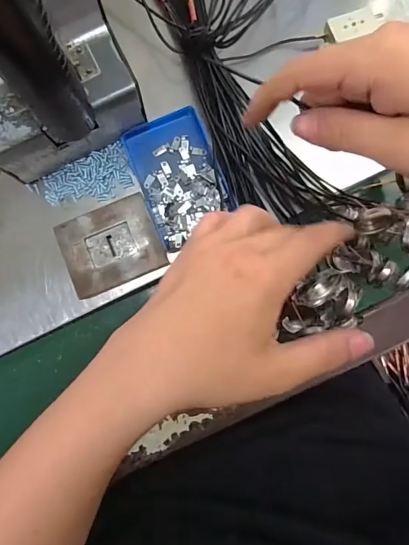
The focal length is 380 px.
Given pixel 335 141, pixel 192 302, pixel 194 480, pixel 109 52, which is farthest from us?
pixel 194 480

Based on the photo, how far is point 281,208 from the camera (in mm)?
334

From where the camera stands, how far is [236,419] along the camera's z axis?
35.6cm

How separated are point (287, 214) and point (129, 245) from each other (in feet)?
0.45

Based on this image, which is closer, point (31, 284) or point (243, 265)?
point (243, 265)

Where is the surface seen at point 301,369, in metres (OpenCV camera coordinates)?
(0.052, 0.051, 0.225)

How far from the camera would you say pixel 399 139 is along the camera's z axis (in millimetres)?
179

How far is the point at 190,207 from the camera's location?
12.95 inches

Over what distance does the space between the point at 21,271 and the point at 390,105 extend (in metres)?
0.30

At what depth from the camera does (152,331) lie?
22.1 cm

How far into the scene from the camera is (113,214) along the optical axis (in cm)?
30.6

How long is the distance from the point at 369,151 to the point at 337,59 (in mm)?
46

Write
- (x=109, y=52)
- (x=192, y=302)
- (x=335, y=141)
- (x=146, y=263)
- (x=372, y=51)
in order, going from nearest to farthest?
(x=372, y=51), (x=335, y=141), (x=192, y=302), (x=109, y=52), (x=146, y=263)

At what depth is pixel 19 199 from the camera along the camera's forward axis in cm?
32.6

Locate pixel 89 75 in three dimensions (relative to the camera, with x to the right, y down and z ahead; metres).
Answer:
(-0.083, -0.143, 0.253)

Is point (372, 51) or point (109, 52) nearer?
point (372, 51)

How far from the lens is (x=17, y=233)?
32.6cm

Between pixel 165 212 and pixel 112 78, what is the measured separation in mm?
116

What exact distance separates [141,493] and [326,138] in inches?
11.36

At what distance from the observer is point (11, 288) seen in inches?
12.83

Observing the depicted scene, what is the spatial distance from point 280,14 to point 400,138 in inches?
12.04

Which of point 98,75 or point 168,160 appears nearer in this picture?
point 98,75

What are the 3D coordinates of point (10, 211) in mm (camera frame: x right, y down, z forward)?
(-177, -57, 328)
